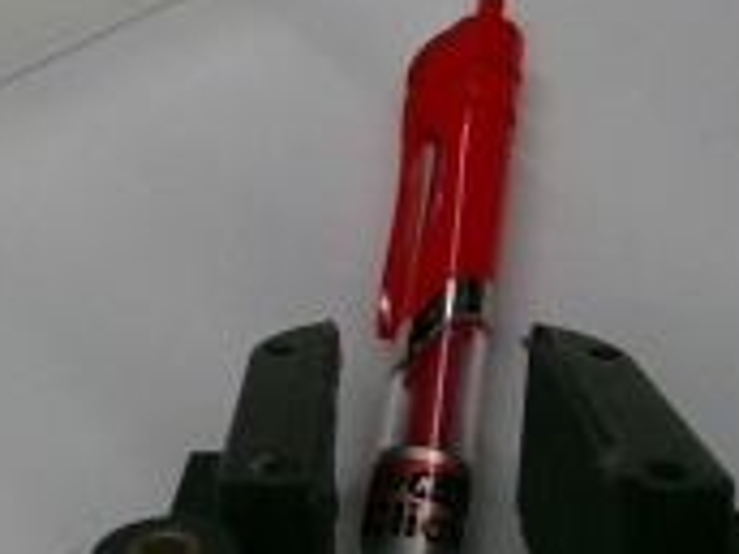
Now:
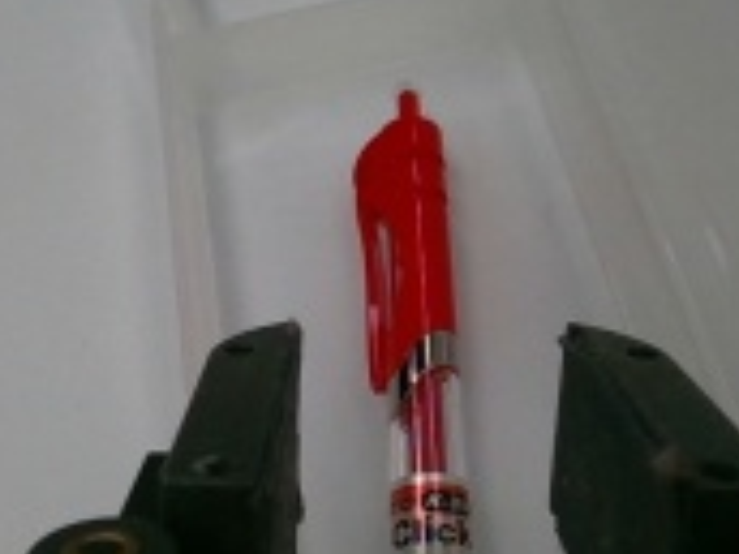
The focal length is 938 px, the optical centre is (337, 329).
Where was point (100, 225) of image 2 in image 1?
out of view
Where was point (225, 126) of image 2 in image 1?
out of view
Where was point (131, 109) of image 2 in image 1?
out of view
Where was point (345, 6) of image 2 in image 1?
out of view
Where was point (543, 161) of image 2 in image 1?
out of view
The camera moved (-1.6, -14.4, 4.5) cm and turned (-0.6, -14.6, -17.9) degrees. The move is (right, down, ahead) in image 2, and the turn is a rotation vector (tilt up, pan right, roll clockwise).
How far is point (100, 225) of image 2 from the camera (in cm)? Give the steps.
Match in image 1: out of view, so can't triangulate
Depth by eye ≈ 17.9 cm
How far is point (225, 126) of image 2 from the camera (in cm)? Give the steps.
Match in image 1: out of view, so can't triangulate
Depth by eye ≈ 18.6 cm
